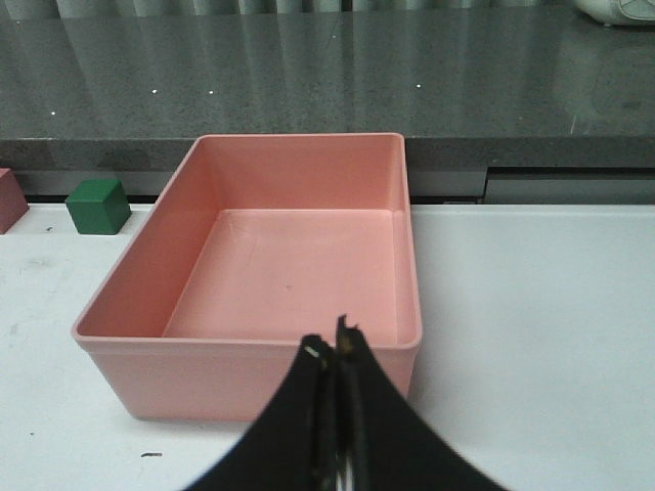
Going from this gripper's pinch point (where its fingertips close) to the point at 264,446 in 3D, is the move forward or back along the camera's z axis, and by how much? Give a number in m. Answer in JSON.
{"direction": "back", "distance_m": 0.045}

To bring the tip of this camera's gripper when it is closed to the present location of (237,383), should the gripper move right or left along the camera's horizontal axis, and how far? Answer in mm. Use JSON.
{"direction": "left", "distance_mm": 65}

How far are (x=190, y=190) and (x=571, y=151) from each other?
42.9 cm

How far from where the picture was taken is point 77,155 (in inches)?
25.24

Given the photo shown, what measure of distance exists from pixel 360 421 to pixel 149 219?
416 millimetres

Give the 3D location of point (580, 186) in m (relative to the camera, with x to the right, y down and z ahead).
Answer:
(0.310, -0.057, 0.614)

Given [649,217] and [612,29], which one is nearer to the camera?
[649,217]

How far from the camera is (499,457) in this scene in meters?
0.368

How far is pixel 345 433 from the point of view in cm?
9.1

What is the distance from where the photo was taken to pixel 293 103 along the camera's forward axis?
68.4 cm

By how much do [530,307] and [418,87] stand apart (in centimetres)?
36.2

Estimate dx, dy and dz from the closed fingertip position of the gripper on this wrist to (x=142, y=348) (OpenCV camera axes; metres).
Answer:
(-0.126, 0.046, 0.226)

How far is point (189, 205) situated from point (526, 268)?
0.364 meters

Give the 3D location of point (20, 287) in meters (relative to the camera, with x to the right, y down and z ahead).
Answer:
(-0.325, 0.058, 0.546)

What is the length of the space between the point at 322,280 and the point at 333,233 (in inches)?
3.25

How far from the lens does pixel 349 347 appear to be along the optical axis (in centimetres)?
10.4

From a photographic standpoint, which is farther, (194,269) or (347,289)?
(194,269)

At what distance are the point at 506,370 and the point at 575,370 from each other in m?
0.057

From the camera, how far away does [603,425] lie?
384mm

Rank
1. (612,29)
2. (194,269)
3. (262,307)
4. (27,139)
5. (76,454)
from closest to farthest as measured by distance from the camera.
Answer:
(76,454) → (262,307) → (194,269) → (27,139) → (612,29)

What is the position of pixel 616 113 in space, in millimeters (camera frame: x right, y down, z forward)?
(351, -145, 610)

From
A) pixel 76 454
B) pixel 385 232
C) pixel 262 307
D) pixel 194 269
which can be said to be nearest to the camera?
pixel 76 454

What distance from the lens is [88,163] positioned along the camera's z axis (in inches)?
25.44

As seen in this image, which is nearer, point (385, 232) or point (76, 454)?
point (76, 454)

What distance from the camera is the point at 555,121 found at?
1.971 feet

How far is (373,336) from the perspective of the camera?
0.463 meters

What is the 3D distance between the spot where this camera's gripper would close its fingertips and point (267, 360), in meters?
0.236
